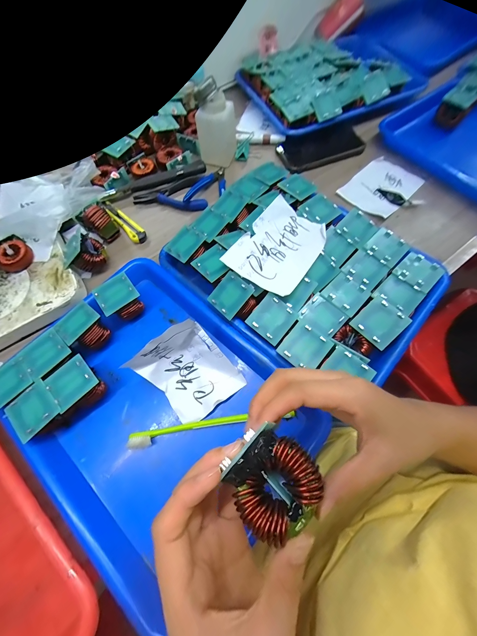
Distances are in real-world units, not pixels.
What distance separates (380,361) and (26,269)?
1.611 ft

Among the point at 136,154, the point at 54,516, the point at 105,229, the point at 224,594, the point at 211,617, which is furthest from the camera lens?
the point at 136,154

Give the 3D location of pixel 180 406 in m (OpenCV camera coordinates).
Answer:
(-0.069, 0.106, 0.290)

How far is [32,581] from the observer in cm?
23.7

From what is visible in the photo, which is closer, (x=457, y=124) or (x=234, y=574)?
(x=234, y=574)

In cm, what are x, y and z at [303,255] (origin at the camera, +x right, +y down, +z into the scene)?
(8.2, -7.9, 30.7)

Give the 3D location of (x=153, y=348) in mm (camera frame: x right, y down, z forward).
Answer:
(-91, 33, 261)

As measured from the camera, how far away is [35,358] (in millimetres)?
279

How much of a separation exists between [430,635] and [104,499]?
280 mm

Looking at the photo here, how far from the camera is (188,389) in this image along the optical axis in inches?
11.57

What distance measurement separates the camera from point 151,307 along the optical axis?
34.9 cm

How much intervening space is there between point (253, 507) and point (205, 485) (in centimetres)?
2.9

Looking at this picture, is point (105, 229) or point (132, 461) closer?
point (132, 461)

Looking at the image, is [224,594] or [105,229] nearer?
[224,594]

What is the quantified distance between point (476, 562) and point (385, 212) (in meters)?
0.46

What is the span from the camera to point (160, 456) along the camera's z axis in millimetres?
277

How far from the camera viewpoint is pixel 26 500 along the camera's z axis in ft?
0.78

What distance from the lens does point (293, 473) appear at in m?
0.13

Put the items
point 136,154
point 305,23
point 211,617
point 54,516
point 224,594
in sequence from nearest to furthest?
point 211,617 < point 224,594 < point 54,516 < point 136,154 < point 305,23

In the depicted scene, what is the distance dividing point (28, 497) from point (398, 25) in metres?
1.17

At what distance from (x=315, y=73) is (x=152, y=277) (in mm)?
540

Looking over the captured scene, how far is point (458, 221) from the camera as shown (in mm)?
401

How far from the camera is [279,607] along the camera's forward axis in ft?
0.37
